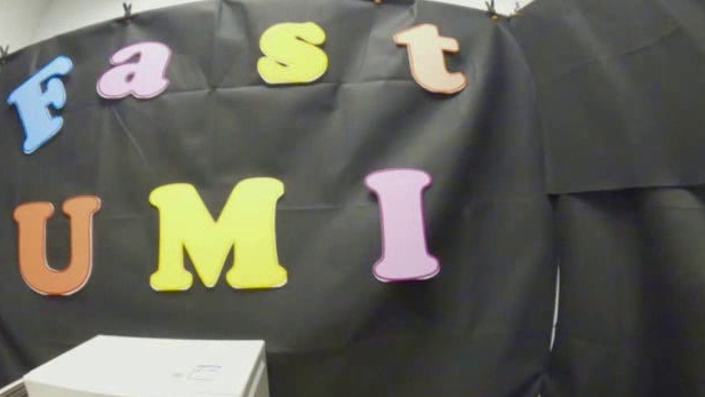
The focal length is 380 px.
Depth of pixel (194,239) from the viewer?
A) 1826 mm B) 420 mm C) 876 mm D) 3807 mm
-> C)
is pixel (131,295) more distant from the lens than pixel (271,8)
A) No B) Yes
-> A)
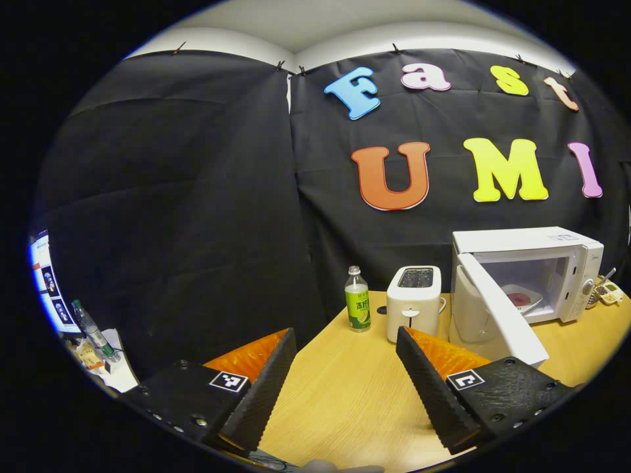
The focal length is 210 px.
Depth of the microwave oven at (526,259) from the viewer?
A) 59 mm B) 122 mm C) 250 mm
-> C)
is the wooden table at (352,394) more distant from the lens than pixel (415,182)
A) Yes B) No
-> B)
